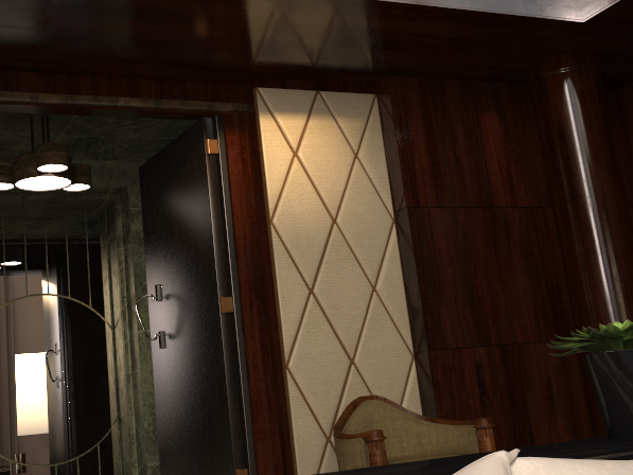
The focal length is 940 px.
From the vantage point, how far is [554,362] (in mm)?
4221

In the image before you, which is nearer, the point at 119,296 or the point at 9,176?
the point at 9,176

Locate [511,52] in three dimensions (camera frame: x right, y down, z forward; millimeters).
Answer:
(847, -805, 4103)

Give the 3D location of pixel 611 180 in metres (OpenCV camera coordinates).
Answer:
(1.26, -0.25, 4.11)

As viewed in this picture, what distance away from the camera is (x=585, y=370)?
4.08m

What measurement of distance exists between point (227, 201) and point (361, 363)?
2.83 ft

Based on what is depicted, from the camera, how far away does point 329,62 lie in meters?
3.95

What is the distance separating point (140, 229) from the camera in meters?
5.27

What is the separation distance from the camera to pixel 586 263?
4058 millimetres

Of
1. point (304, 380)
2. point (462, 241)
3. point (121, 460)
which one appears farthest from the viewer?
point (121, 460)

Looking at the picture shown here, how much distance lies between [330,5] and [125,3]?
75 cm

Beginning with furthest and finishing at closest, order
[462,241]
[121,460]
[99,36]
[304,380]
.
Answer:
[121,460] → [462,241] → [304,380] → [99,36]

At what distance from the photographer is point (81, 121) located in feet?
15.0

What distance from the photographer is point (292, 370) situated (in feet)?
12.3

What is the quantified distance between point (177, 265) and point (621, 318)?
6.24ft

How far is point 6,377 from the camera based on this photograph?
5072mm

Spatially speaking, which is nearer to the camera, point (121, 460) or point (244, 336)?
point (244, 336)

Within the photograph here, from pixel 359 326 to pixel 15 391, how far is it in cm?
220

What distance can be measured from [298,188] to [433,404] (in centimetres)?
104

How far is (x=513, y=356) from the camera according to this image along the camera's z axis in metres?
4.13

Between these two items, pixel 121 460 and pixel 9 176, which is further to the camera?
pixel 121 460

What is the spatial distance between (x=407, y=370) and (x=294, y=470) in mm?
647

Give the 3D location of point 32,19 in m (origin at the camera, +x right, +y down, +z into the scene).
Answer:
(-0.99, -0.76, 3.20)
